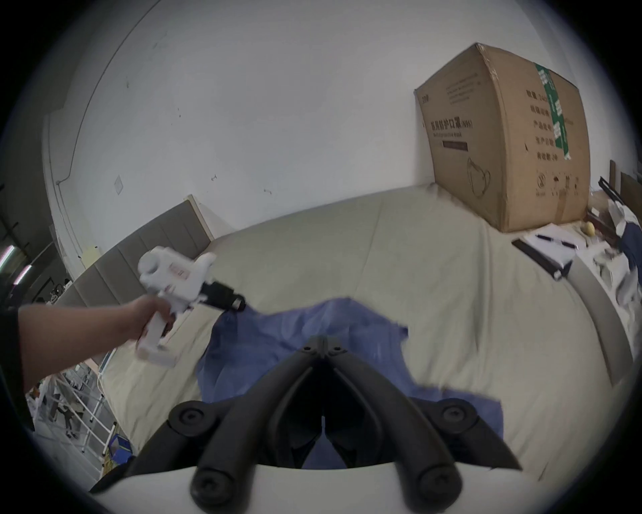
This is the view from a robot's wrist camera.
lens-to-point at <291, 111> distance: 78.3 centimetres
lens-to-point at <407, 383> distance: 18.8 centimetres
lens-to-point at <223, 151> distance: 93.6 centimetres
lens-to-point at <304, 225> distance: 80.6 centimetres
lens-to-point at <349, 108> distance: 73.7 centimetres
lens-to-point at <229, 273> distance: 63.8 centimetres
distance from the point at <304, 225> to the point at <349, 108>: 63.0 centimetres
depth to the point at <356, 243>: 53.7 centimetres
